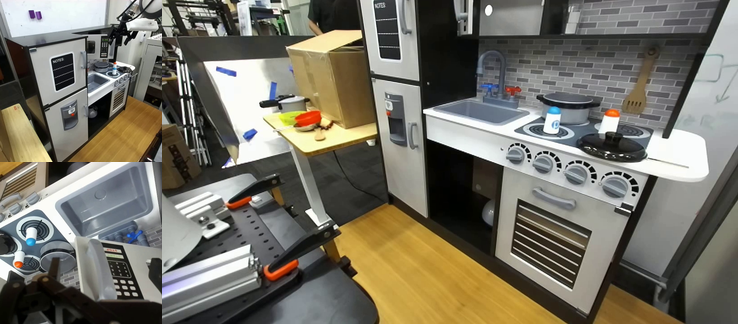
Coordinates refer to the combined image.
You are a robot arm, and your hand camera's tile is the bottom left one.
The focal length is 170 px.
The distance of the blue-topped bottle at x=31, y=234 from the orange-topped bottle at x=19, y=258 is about 127mm.
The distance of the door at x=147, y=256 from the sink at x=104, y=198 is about 302mm.
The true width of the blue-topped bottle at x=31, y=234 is 33mm.
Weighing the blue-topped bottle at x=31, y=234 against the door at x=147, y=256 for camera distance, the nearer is the door.
